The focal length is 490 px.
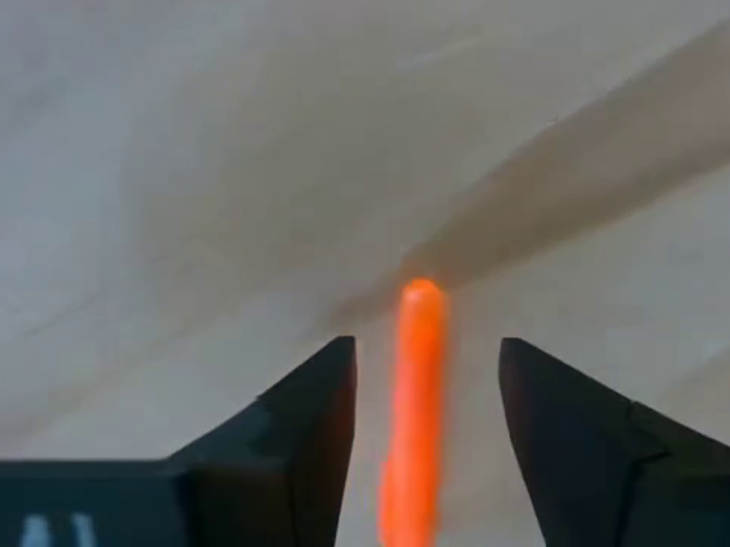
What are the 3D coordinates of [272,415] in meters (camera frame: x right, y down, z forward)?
(-0.013, 0.020, 0.068)

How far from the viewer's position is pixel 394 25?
94mm

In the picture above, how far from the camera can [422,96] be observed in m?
0.10

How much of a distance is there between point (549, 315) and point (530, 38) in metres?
0.06

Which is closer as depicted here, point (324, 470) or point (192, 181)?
point (324, 470)

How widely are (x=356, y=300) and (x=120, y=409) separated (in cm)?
6.8

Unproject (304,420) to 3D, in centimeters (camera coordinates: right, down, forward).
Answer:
(-0.8, 2.0, 6.7)

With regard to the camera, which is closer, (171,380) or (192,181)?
(192,181)

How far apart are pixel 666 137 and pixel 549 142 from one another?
0.03m

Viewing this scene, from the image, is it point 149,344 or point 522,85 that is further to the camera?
point 149,344

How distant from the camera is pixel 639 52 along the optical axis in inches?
3.82

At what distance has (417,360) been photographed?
0.12m

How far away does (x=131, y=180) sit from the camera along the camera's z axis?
10.5 centimetres

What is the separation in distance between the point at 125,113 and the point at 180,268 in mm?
34

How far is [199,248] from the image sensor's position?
11.2cm

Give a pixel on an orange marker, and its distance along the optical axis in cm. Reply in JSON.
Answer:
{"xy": [418, 397], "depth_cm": 12.8}

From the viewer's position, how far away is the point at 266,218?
109mm

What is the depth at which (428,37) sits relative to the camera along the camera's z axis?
0.10 m
